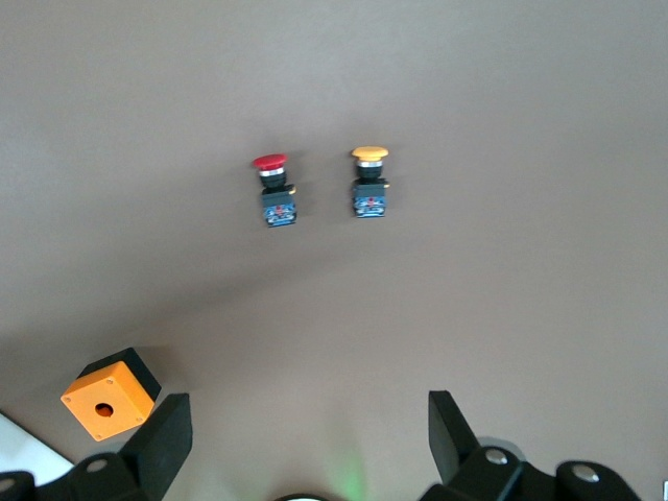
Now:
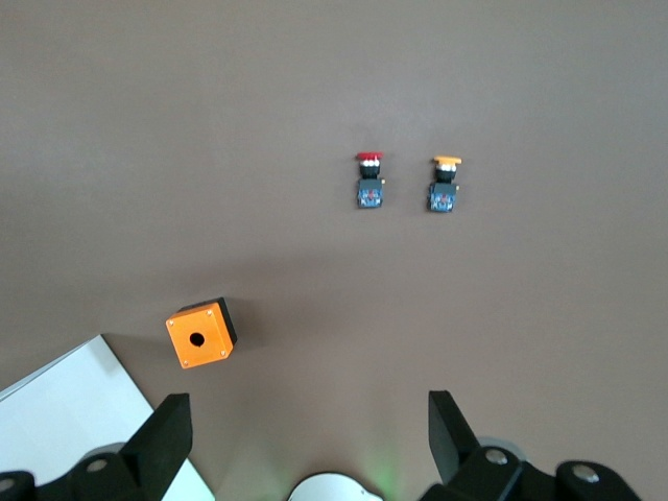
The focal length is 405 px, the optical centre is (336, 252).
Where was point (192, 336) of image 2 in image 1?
[98, 407]
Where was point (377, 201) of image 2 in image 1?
[289, 218]
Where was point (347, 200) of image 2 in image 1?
[252, 218]
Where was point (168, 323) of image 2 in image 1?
[64, 398]
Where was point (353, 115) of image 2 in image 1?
[240, 108]
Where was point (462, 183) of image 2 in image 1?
[394, 175]
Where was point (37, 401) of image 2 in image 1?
out of view
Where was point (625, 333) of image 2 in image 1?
[598, 313]
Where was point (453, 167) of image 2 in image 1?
[378, 162]
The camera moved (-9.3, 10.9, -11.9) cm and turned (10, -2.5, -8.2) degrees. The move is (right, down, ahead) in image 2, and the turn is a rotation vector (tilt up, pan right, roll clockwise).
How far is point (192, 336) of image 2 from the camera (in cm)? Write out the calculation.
In image 1: (98, 407)
Lens distortion: small
Without the rotation = (98, 407) rotated by (-10, 2.5, 8.2) degrees = (78, 451)
Disparity in y = 451 - 336 = 115 px
Pixels from centre = 451 - 252 = 199 px
Depth = (focal length * move down - pixels from centre * move ahead) / disparity = (405 * 10.9 - 199 * (-11.9)) / 115 = (4414.5 - (-2368.1)) / 115 = 6782.6 / 115 = 59.0 cm
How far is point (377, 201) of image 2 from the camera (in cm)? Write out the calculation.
In image 1: (289, 218)
Lens distortion: small
Without the rotation = (289, 218) rotated by (-10, 2.5, 8.2) degrees = (307, 284)
Disparity in y = 284 - 201 = 83 px
Pixels from centre = 284 - 252 = 32 px
Depth = (focal length * move down - pixels from centre * move ahead) / disparity = (405 * 10.9 - 32 * (-11.9)) / 83 = (4414.5 - (-380.8)) / 83 = 4795.3 / 83 = 57.8 cm
